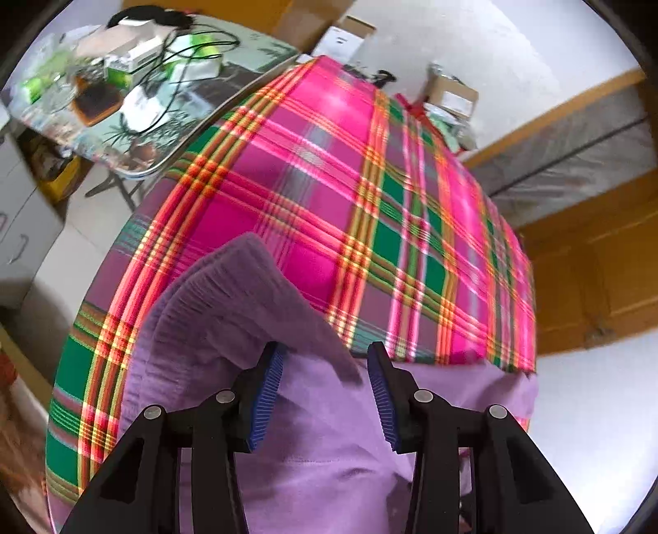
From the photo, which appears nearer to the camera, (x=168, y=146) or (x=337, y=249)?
(x=337, y=249)

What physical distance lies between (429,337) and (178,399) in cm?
23.2

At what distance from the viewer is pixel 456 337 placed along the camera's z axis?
0.895 ft

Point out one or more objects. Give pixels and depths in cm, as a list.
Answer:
- plaid-covered bed (329, 173): 23.0 cm

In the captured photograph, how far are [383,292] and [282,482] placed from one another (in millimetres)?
178

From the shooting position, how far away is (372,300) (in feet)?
0.72

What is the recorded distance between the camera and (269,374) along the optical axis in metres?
0.09

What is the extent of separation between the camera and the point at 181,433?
0.06 meters

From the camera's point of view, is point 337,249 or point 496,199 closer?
point 337,249

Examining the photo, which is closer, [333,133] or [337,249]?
[337,249]

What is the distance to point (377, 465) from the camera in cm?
16.0

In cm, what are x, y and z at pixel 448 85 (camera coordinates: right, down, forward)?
(50.2, -81.6, 71.9)

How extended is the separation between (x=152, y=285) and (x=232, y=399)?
0.349 ft

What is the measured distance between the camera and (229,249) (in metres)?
0.12

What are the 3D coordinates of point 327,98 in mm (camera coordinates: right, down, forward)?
(1, -240, 268)

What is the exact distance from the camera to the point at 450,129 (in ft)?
2.68

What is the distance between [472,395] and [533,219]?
1.90 meters

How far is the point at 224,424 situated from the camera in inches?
2.49
